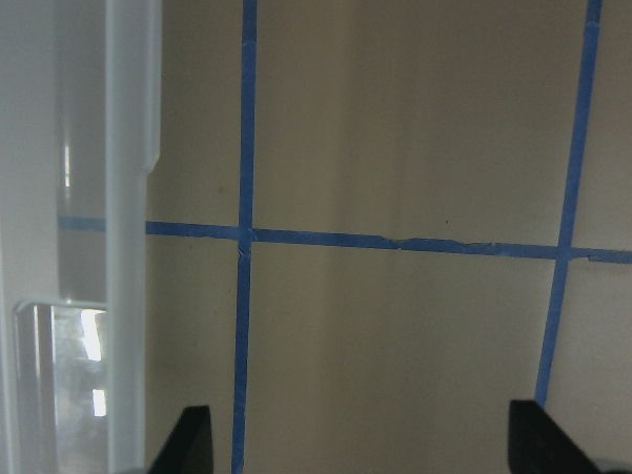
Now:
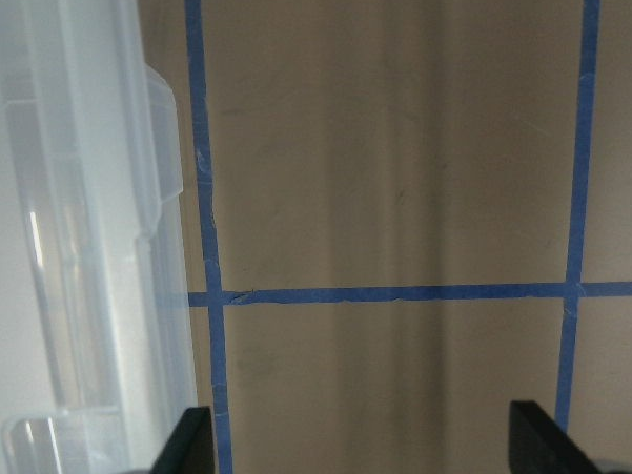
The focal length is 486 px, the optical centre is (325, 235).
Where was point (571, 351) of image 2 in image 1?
[246, 290]
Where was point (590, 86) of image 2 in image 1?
[251, 51]
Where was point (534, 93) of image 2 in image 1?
[202, 53]
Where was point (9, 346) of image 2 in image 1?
out of view
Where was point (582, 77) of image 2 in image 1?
[243, 42]
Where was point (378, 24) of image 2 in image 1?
out of view
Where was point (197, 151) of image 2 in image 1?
out of view
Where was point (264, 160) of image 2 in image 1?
out of view
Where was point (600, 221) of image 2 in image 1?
[266, 174]
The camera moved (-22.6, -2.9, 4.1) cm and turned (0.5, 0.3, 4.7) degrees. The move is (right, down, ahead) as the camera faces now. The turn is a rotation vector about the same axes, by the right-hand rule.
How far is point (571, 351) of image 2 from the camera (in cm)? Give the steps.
Same point in image 1: (246, 290)
Lens distortion: small
With the camera's turn undone = (246, 290) rotated by (-0.5, -0.3, -4.7) degrees = (248, 301)
Parallax in x = 248 - 571 = -323 px
Pixels from centre = 248 - 325 = -77 px
Depth = (focal length · move right - pixels from centre · move ahead) / parallax = (486 · (-22.6) - (-77) · 4.1) / (-323) = (-10983.6 - (-315.7)) / (-323) = -10667.9 / (-323) = 33.0 cm
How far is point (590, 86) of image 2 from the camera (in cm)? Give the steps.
Same point in image 1: (251, 51)
Lens distortion: small
With the camera's turn undone = (251, 51) rotated by (-0.5, -0.3, -4.7) degrees = (234, 62)
Parallax in x = 234 - 590 = -356 px
Pixels from centre = 234 - 325 = -91 px
Depth = (focal length · move right - pixels from centre · move ahead) / parallax = (486 · (-22.6) - (-91) · 4.1) / (-356) = (-10983.6 - (-373.1)) / (-356) = -10610.5 / (-356) = 29.8 cm
